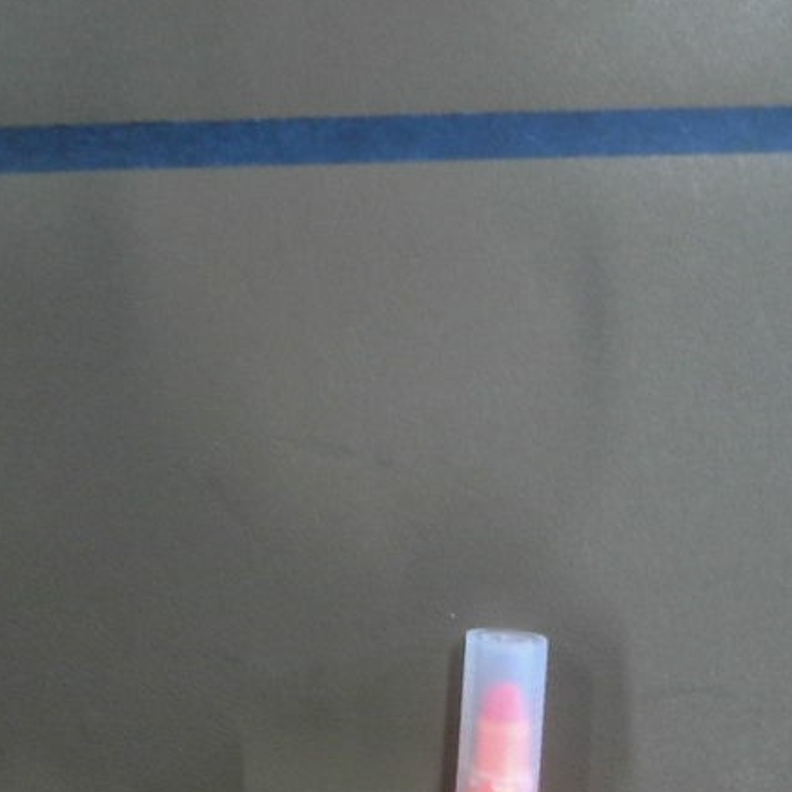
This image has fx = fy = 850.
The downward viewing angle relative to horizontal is 84°.
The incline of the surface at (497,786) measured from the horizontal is 9°.
